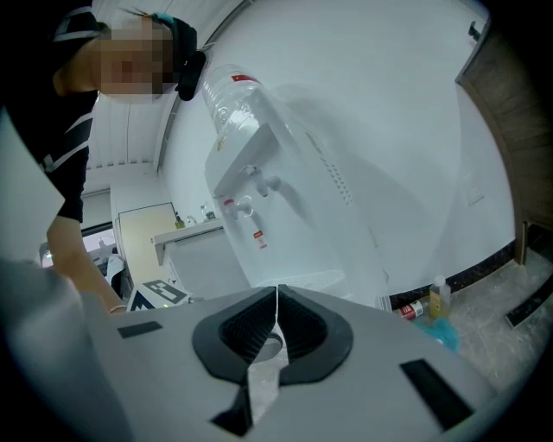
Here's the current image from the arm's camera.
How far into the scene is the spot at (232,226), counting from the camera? The distance from the camera to the spot at (232,226) is 14.1 in.
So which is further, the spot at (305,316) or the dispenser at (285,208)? In terms of distance to the camera, between the spot at (305,316) and the dispenser at (285,208) the larger belongs to the dispenser at (285,208).
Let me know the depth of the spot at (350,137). The camera sees the spot at (350,137) at a depth of 15.8 in.
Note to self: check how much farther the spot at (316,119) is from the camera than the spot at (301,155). The depth of the spot at (316,119) exceeds that of the spot at (301,155) by 10.3 in.
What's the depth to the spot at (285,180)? The z-distance from the camera to the spot at (285,180) is 9.8 in.
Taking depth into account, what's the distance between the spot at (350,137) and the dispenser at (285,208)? The spot at (350,137) and the dispenser at (285,208) sit about 16.0 in from each other.
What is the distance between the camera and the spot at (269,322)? The estimated depth of the spot at (269,322) from the camera is 3.6 in.
